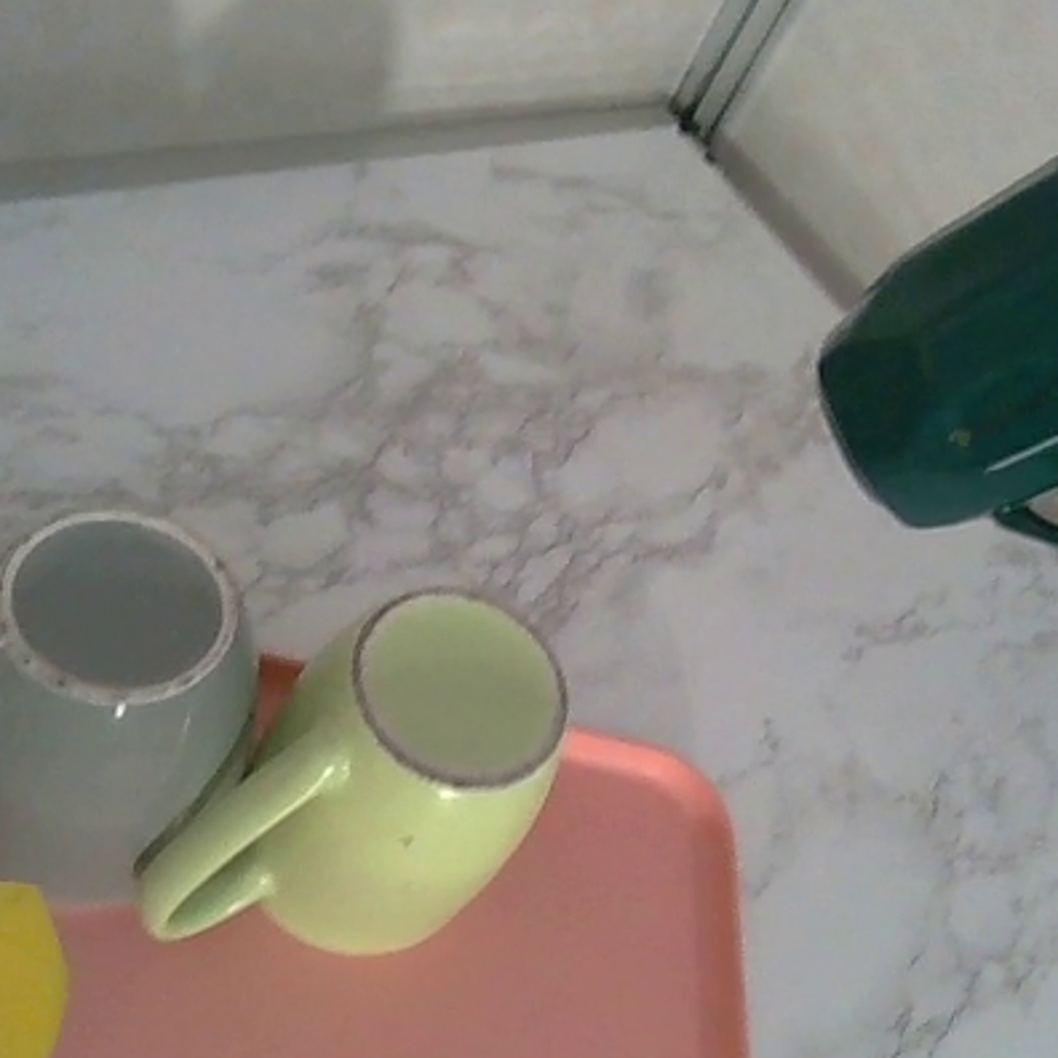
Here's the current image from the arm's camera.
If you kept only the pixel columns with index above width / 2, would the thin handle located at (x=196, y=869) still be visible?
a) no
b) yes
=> a
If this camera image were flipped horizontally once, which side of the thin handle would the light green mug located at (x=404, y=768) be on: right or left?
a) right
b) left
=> b
